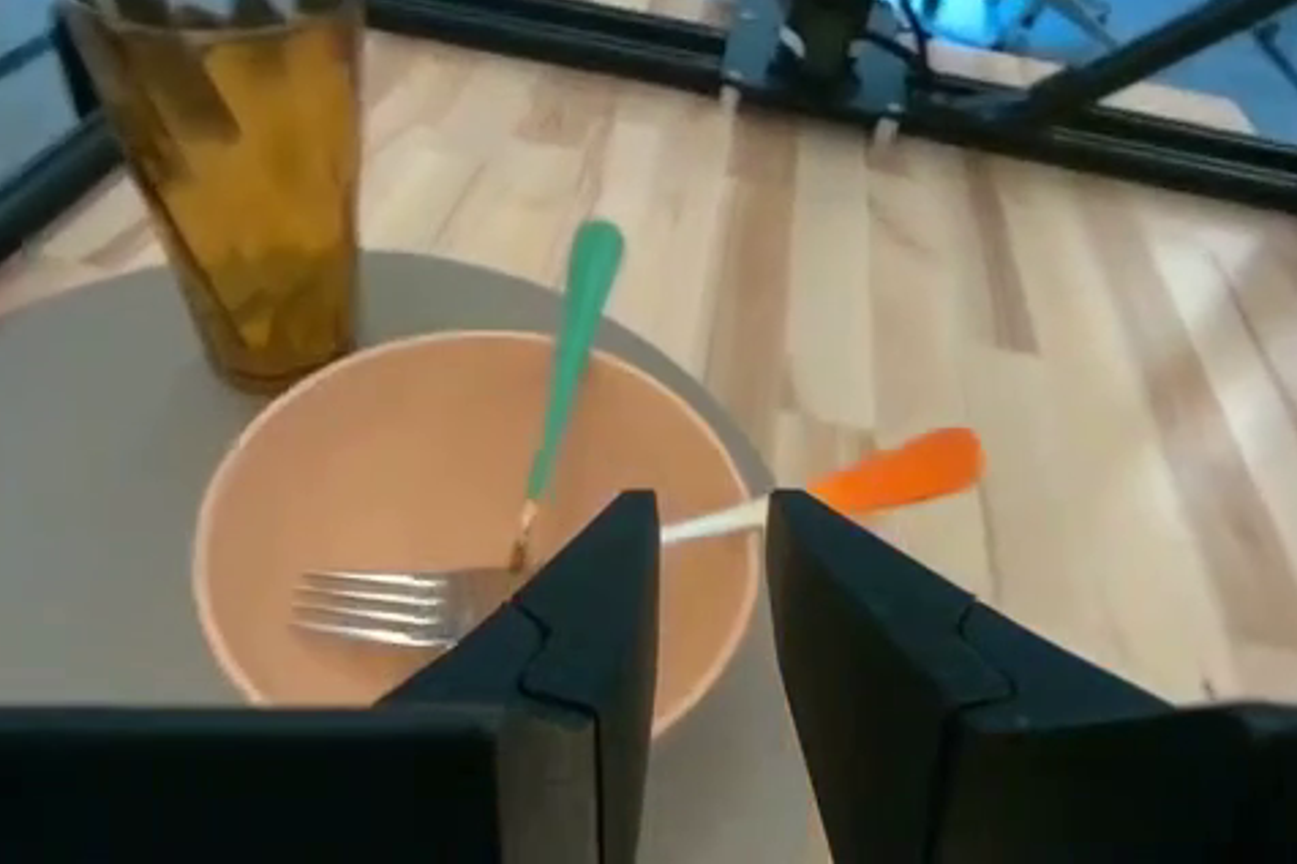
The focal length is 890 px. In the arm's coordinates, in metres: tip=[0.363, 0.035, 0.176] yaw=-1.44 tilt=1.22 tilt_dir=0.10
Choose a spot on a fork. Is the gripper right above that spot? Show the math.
Fork: pixel (385, 606)
Going straight down, the gripper lands: below the picture
Offset right in the picture ≈ -0.079 m
Offset up in the picture ≈ 0.093 m
Picture right, in the arm's axes = (cos(yaw), sin(yaw)) = (cos(-1.44), sin(-1.44)) = (0.130, -0.991)
Picture up, in the arm's axes = (-sin(yaw), cos(yaw)) = (0.991, 0.130)
Move = offset right × picture right + offset up × picture up = -0.079 × (0.130, -0.991) + 0.093 × (0.991, 0.130) = (0.082, 0.090) m
Goal = tip + move = (0.363, 0.035) + (0.082, 0.090) = (0.445, 0.125) m
Distance to move = √(0.082² + 0.090²) = 0.122 m
Lined up (within 0.02 m)? 0.122 ≥ 0.02, so no
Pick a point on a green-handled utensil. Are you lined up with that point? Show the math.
Green-handled utensil: pixel (559, 374)
Going straight down, the gripper lands: below the picture
Offset right in the picture ≈ -0.030 m
Offset up in the picture ≈ 0.150 m
Picture right, in the arm's axes = (cos(yaw), sin(yaw)) = (cos(-1.44), sin(-1.44)) = (0.130, -0.991)
Picture up, in the arm's axes = (-sin(yaw), cos(yaw)) = (0.991, 0.130)
Move = offset right × picture right + offset up × picture up = -0.030 × (0.130, -0.991) + 0.150 × (0.991, 0.130) = (0.145, 0.049) m
Goal = tip + move = (0.363, 0.035) + (0.145, 0.049) = (0.508, 0.084) m
Distance to move = √(0.145² + 0.049²) = 0.153 m
Lined up (within 0.02 m)? 0.153 ≥ 0.02, so no
